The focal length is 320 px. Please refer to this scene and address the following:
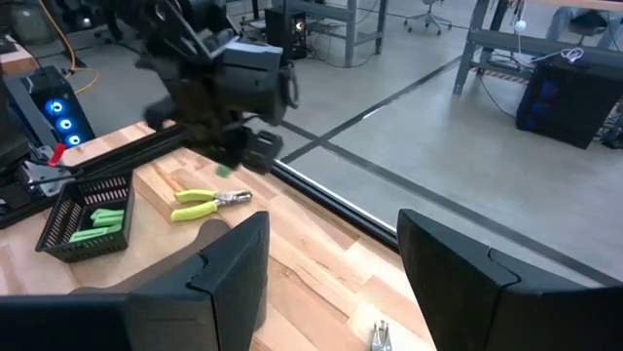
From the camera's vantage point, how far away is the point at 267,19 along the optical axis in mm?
3392

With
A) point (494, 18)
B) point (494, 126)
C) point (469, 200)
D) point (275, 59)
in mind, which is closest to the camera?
point (275, 59)

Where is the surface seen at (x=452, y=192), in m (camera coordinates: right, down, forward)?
(0.813, 0.109, 1.809)

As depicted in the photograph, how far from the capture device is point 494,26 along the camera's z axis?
108.28 inches

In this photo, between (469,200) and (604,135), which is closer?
(469,200)

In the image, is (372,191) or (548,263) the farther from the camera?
(372,191)

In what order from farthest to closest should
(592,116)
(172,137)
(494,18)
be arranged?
(494,18) > (592,116) > (172,137)

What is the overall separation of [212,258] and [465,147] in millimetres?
2350

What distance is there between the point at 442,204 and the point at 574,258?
0.61 meters

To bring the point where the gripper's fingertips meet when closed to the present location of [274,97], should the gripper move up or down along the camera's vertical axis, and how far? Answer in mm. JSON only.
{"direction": "up", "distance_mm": 92}

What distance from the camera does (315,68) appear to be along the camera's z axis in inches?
129.74

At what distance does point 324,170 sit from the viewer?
1.98 m

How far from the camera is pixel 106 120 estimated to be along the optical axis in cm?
251.1

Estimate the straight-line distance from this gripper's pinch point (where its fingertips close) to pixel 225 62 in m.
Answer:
0.25

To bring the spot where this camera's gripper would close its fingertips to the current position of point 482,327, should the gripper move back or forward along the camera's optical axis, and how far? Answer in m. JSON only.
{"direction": "back", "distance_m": 0.042}

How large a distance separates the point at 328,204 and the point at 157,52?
35.0cm

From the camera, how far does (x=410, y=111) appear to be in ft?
8.39

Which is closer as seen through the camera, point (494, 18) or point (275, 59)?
point (275, 59)

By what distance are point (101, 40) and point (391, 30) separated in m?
3.76

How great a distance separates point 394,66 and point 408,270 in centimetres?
350.4

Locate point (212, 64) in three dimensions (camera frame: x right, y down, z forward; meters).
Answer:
(-0.093, -0.103, 0.302)

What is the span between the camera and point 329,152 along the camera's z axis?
2127mm

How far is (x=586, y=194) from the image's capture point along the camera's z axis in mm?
1767

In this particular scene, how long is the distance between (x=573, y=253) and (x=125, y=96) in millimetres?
3385

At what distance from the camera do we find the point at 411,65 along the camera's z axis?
3319mm

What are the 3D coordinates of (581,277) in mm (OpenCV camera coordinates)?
(1177, 450, 1362)

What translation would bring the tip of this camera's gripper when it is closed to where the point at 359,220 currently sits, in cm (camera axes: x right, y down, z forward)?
(7.0, 5.8, 40.7)
